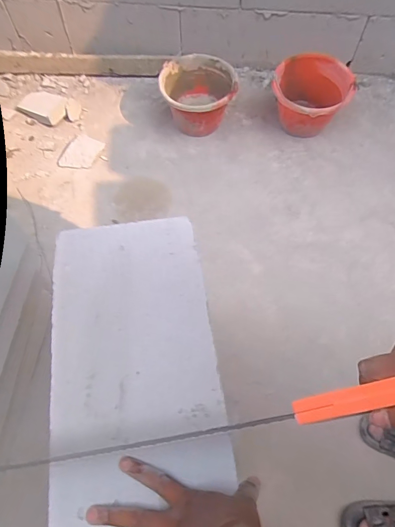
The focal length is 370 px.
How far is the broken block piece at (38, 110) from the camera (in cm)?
129.8
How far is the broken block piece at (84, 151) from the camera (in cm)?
124.0
